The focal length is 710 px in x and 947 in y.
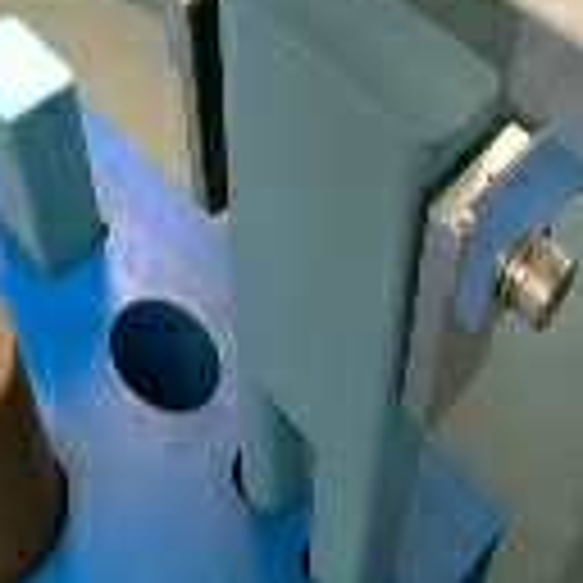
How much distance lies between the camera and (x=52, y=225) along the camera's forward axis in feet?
0.838

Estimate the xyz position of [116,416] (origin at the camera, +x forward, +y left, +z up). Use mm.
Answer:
(228, 57, -31)

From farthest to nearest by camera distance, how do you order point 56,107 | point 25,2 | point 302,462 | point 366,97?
point 25,2, point 56,107, point 302,462, point 366,97

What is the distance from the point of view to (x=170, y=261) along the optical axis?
0.267 metres

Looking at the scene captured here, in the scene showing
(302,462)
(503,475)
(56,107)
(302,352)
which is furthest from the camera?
(503,475)

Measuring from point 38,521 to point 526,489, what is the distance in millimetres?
181

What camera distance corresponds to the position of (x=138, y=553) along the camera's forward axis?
202 millimetres

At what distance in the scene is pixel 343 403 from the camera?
0.487 ft

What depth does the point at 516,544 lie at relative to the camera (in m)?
0.260

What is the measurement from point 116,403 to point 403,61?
15.0 centimetres

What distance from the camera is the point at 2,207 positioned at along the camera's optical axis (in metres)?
0.265

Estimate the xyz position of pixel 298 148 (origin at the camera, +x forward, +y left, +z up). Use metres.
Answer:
(0.127, -0.001, 0.018)

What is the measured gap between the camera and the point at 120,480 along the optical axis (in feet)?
0.707

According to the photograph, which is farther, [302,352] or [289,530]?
[289,530]

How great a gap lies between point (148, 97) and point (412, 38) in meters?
0.311

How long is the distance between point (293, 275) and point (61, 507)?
4.27 inches

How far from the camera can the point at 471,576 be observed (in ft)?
0.684

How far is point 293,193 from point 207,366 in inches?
5.20

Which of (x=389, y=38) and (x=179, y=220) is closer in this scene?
(x=389, y=38)

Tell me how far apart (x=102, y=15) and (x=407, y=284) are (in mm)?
378

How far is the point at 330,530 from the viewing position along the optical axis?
178 millimetres

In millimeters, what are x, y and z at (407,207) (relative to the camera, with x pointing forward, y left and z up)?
(112, -18, 10)

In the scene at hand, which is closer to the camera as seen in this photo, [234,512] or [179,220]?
[234,512]
